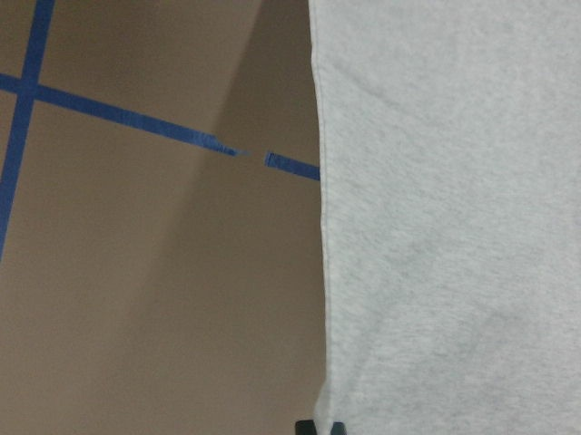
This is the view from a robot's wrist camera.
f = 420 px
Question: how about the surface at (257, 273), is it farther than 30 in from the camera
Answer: No

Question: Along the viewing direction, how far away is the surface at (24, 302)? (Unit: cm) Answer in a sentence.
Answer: The range from the camera to the surface at (24, 302) is 28.0 cm.

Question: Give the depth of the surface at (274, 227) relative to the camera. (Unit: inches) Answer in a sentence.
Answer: The z-distance from the camera to the surface at (274, 227) is 12.2 in.

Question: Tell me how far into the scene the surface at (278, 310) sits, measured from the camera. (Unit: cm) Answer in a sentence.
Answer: The range from the camera to the surface at (278, 310) is 31.6 cm.

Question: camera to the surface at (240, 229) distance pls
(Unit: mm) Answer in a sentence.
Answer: The distance from the camera to the surface at (240, 229) is 306 mm.

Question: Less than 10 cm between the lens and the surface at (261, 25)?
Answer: No

